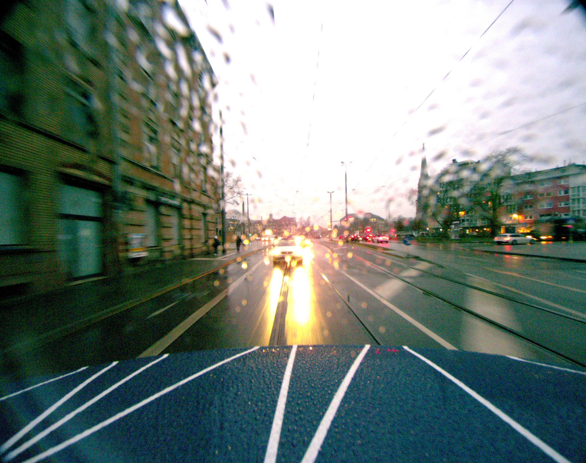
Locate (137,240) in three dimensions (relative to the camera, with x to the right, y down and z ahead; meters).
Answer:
(-6.66, 0.41, 9.28)

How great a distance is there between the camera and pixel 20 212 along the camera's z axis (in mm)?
5739

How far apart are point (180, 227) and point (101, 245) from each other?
5.68 metres

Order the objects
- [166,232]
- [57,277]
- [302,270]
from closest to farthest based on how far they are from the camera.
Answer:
[57,277]
[302,270]
[166,232]

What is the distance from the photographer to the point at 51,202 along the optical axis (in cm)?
637

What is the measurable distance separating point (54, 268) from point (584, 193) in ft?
301

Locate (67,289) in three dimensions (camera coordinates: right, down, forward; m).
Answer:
(-6.87, 1.76, 6.61)

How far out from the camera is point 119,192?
352 inches

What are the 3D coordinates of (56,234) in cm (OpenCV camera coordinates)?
(-699, 9, 645)

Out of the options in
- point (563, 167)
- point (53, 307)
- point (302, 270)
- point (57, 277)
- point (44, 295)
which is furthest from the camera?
point (563, 167)

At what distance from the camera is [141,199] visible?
33.4 ft

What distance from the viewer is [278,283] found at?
7.67 metres

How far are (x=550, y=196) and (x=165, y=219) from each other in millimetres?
87371

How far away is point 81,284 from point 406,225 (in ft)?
201

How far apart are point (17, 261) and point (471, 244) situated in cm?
3901

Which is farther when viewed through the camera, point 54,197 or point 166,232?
point 166,232

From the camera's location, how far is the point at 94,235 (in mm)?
8041

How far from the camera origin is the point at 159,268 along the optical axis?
11079 millimetres

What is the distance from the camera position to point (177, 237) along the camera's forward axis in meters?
13.7

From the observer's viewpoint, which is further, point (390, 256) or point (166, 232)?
point (390, 256)

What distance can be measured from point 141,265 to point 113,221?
250 cm

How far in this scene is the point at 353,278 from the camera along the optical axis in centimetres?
807
